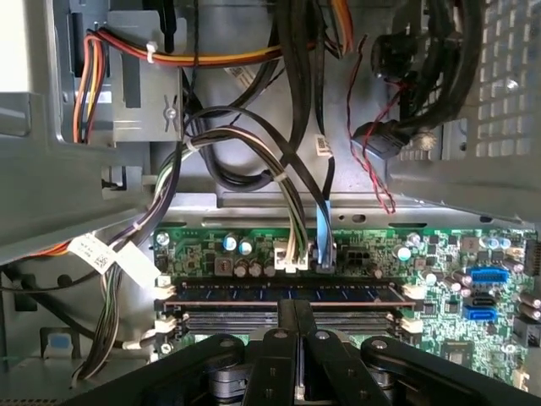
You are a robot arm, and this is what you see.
which farther the surface at 25,327 vs the white tag located at 94,252: surface at 25,327
the surface at 246,24 camera depth (m): 0.21
the white tag located at 94,252 → the surface at 25,327 length (m): 0.10
the surface at 265,113 z-depth (m): 0.21
true distance the surface at 246,24 to the surface at 214,340 (m): 0.18
depth of the surface at 214,340 (m): 0.11
